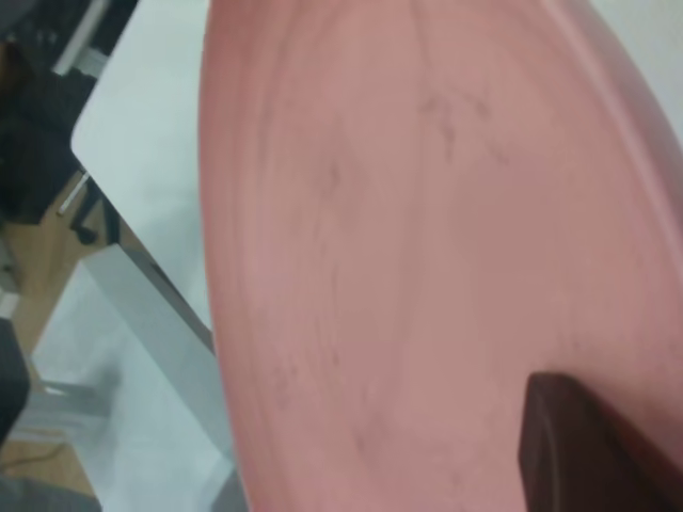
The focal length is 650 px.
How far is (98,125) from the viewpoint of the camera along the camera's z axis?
71.2 cm

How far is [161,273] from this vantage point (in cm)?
145.1

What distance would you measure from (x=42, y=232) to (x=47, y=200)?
1.042 m

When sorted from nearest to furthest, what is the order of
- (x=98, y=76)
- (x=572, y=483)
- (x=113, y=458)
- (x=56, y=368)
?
(x=572, y=483) < (x=113, y=458) < (x=98, y=76) < (x=56, y=368)

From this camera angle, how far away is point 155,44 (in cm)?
66.6

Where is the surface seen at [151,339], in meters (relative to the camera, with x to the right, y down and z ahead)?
(-0.344, 0.146, 1.212)

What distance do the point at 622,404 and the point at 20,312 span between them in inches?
126.92

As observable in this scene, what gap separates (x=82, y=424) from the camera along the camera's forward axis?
120.7cm

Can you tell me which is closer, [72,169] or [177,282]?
[177,282]

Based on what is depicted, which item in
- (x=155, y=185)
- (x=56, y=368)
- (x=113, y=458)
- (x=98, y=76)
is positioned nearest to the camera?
(x=155, y=185)

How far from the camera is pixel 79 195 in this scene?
239.9 centimetres

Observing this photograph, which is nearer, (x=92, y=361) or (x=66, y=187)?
(x=92, y=361)

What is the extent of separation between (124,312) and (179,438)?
1.090ft

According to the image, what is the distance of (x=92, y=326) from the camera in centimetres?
133.1

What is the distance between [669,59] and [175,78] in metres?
0.448

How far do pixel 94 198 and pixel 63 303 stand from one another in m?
1.114

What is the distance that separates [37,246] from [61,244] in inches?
9.67

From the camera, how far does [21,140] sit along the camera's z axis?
185.9 centimetres

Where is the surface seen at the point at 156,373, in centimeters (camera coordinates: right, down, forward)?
(-31.6, 19.8, 114.4)

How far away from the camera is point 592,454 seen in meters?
0.095

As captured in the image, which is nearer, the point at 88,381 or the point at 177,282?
the point at 177,282

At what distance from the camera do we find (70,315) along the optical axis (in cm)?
140.2

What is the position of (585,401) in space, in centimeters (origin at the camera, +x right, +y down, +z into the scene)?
(4.2, 2.4, 11.1)
